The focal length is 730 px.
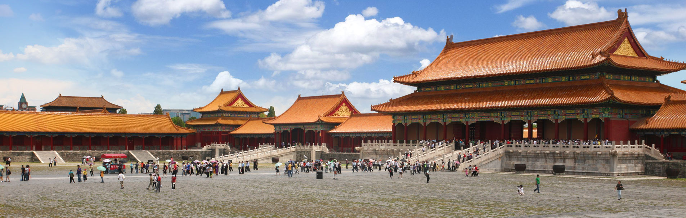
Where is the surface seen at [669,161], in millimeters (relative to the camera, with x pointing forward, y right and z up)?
(53875, 24136, -3854)

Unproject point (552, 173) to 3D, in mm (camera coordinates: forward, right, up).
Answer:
(56562, 16270, -4995)

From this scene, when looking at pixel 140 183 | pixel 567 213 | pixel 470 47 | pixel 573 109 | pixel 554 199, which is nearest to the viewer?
pixel 567 213

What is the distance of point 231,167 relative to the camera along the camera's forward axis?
63.9m

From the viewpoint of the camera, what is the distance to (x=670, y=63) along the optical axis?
65.2 meters

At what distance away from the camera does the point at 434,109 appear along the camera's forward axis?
70.3 metres

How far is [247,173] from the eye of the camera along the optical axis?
196ft

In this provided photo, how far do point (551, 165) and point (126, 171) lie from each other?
1396 inches

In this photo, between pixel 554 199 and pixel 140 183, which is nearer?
pixel 554 199

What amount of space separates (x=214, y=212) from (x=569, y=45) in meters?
46.1

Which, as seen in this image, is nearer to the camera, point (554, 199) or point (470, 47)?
point (554, 199)

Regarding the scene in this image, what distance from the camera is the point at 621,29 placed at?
210ft

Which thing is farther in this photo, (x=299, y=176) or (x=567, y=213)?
(x=299, y=176)

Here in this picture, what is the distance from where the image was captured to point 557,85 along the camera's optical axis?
213ft

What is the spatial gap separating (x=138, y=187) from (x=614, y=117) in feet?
123

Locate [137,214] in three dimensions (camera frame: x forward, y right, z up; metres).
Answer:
(30.67, -8.63, -4.43)

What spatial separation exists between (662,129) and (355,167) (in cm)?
2453

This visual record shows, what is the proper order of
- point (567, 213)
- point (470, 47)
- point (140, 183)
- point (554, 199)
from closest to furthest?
1. point (567, 213)
2. point (554, 199)
3. point (140, 183)
4. point (470, 47)

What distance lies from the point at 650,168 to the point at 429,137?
24254 mm

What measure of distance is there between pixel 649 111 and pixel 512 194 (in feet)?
91.8

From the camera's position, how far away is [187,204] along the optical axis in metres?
34.6

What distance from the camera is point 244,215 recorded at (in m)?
30.6
